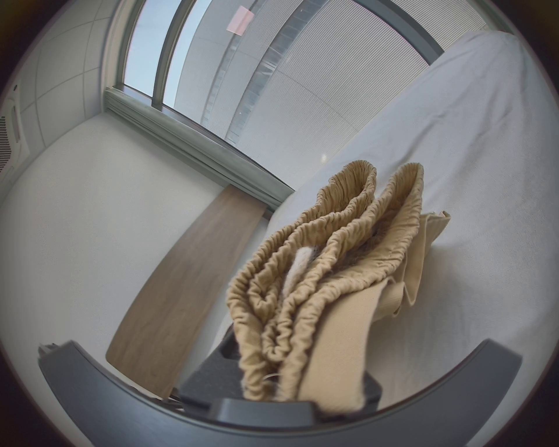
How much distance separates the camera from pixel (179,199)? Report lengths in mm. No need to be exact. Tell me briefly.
Approximately 1031 mm.
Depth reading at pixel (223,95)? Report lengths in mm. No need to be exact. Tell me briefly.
Around 866 mm.
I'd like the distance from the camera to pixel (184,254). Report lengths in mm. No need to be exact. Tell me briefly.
It's 818 mm away.
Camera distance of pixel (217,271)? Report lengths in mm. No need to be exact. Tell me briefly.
I'd estimate 867 mm.
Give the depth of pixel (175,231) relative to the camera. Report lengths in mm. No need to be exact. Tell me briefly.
It's 903 mm away.
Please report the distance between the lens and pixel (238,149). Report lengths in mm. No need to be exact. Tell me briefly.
1140 mm, roughly.
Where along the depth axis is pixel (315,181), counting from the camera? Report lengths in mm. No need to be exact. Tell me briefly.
It's 841 mm away.
